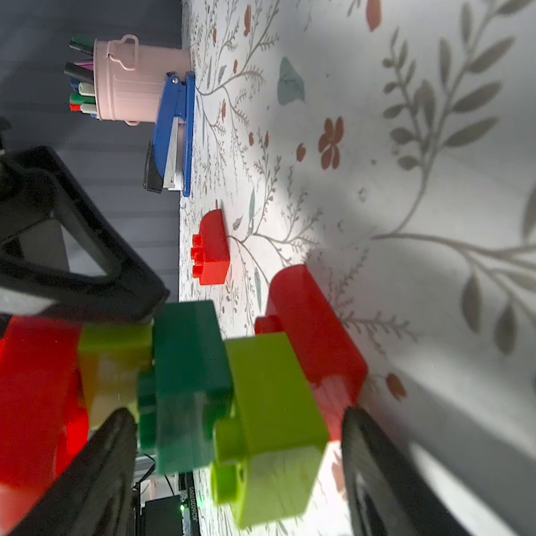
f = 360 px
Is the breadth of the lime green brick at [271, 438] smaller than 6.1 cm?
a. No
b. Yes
b.
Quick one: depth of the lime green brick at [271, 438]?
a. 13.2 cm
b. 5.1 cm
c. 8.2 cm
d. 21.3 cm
c.
